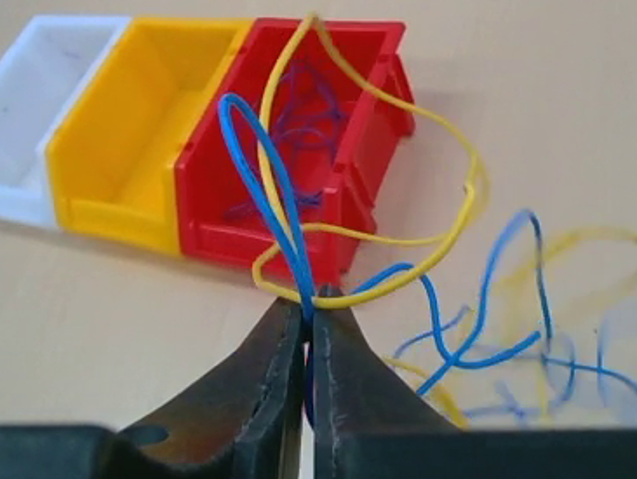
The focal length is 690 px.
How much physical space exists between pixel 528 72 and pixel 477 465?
507 mm

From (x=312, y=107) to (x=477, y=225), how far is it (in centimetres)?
17.0

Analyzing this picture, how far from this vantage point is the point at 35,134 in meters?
0.63

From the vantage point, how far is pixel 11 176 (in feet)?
2.01

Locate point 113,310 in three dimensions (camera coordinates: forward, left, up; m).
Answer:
(0.514, 0.151, -0.052)

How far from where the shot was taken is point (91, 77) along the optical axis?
0.54 metres

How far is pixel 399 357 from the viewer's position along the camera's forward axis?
0.42 meters

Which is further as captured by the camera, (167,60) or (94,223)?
(167,60)

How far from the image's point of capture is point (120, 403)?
46.9 centimetres

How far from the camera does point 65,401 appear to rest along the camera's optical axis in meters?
0.49

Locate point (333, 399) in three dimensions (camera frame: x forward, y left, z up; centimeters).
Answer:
(8.7, -0.2, -2.0)

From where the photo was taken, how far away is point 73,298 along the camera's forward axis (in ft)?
1.75

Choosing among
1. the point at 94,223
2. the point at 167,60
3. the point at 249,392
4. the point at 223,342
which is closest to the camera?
the point at 249,392

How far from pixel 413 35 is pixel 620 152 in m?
0.20

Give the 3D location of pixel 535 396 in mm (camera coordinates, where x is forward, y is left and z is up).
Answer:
(380, -120, -87)

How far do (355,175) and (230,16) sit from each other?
12.38 inches

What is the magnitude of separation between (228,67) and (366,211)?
14.9cm

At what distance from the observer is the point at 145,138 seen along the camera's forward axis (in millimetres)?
586

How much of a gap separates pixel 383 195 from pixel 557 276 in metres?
0.13

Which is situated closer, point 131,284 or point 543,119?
point 543,119

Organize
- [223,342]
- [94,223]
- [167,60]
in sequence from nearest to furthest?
1. [223,342]
2. [94,223]
3. [167,60]

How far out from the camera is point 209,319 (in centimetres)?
48.1

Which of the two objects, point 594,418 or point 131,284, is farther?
point 131,284
